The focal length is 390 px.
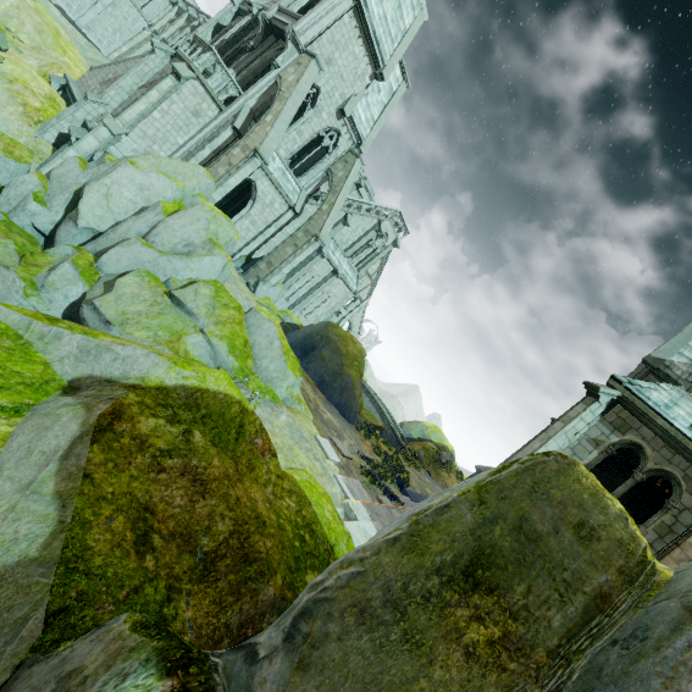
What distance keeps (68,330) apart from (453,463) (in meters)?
41.9

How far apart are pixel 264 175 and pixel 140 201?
974cm

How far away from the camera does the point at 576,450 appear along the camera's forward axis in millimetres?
11417

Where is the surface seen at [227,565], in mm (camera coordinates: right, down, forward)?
(-915, 1705, 3116)

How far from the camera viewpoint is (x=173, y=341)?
43.6ft

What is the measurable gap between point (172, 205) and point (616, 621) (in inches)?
753

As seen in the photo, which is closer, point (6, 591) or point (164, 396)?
point (6, 591)

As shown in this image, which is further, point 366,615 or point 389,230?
point 389,230

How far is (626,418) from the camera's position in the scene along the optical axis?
11.2m

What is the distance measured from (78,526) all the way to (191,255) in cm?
1445

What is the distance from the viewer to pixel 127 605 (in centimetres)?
242

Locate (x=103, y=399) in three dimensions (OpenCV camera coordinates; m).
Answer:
(-2.10, 0.46, 3.48)

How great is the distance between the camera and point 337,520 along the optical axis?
5021mm

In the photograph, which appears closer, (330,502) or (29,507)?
(29,507)

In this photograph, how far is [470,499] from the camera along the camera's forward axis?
1.89 metres

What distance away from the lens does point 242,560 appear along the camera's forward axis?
3196 mm

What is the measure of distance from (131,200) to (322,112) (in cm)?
1404

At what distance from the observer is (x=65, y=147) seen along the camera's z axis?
2075 cm

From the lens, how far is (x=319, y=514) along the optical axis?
470 centimetres

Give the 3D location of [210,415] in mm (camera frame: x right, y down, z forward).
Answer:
(-1405, 721, 4151)

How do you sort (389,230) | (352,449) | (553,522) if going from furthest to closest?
1. (389,230)
2. (352,449)
3. (553,522)

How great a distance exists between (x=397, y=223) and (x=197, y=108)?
22031mm

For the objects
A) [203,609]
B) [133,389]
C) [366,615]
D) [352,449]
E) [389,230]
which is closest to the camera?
[366,615]
